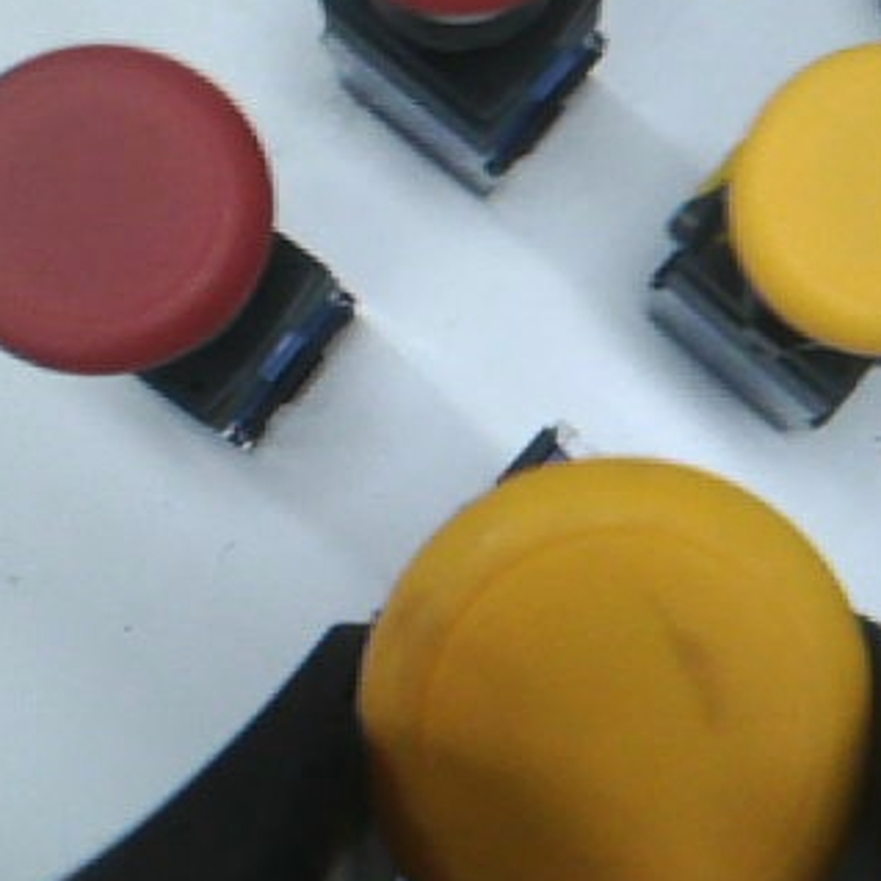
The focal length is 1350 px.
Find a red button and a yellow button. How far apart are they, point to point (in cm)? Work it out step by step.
Red button: pixel (98, 180), depth ≈ 15.4 cm
Yellow button: pixel (614, 697), depth ≈ 10.5 cm
Difference across the image ≈ 7.6 cm
Depth difference = 15.4 - 10.5 = 4.9 cm
Straight-line distance = √(difference across the image² + depth difference²) = √(7.6² + 4.9²) = 9.0 cm
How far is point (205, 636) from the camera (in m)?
0.220
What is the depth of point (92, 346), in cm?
15.2
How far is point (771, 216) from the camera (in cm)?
16.1
